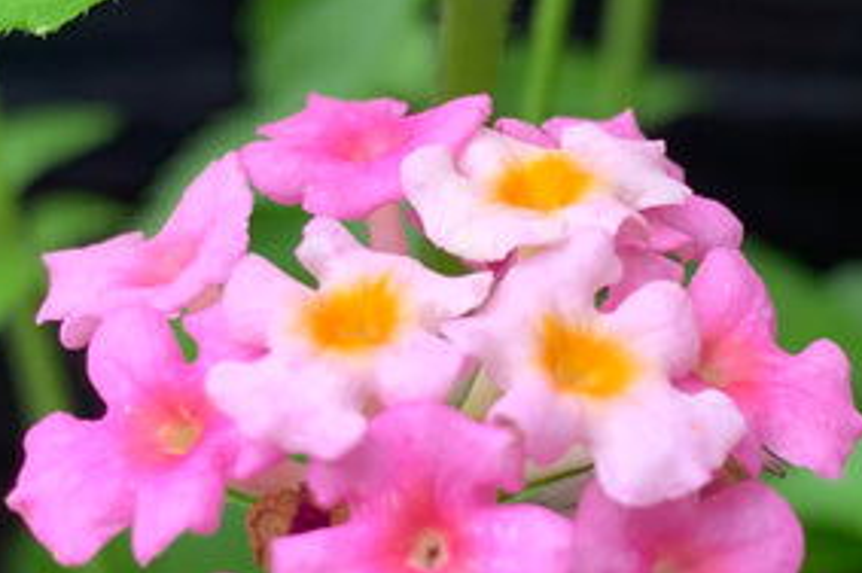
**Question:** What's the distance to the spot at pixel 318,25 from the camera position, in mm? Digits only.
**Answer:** 180

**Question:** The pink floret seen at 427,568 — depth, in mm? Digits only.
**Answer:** 107

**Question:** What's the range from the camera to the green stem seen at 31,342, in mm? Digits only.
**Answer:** 187

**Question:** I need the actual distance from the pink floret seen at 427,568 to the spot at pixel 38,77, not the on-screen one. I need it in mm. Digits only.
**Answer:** 138

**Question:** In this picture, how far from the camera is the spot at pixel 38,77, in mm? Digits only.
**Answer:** 238

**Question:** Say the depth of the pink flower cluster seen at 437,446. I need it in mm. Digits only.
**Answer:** 106

